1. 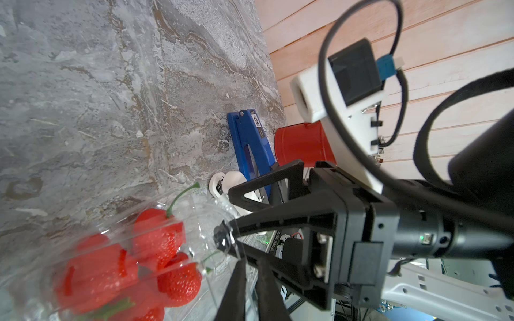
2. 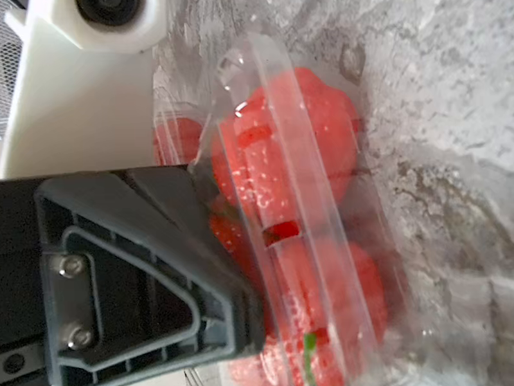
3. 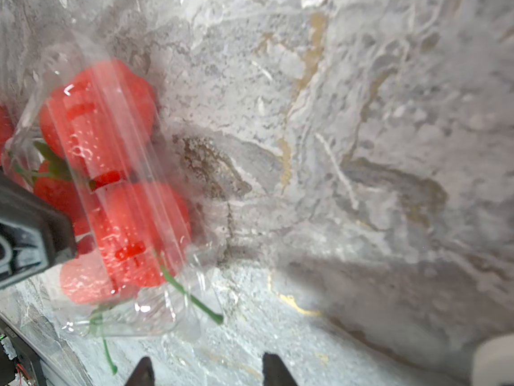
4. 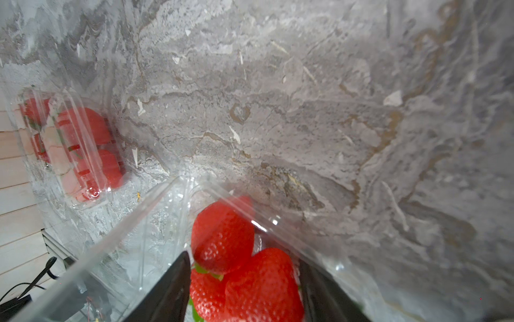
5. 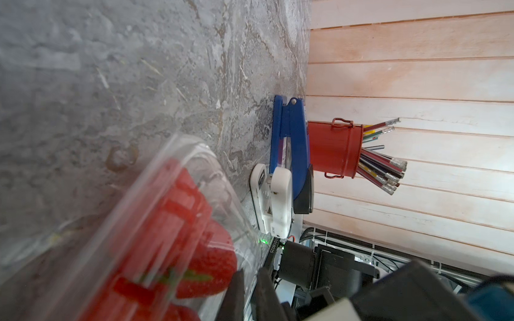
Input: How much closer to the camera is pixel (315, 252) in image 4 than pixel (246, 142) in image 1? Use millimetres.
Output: 154 millimeters
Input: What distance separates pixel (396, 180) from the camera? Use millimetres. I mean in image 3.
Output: About 86 millimeters
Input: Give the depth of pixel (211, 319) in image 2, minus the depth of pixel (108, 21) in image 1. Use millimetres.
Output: -31 millimeters
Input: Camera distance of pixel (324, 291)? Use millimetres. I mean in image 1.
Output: About 115 millimeters
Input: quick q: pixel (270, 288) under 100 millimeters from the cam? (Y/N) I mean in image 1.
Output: Y
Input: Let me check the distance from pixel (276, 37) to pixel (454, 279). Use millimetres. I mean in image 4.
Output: About 131 millimeters
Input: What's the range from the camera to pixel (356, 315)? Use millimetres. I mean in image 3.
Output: About 101 millimeters
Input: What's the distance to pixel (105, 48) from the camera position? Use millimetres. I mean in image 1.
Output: About 143 millimeters
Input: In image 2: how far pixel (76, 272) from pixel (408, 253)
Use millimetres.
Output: About 103 millimeters
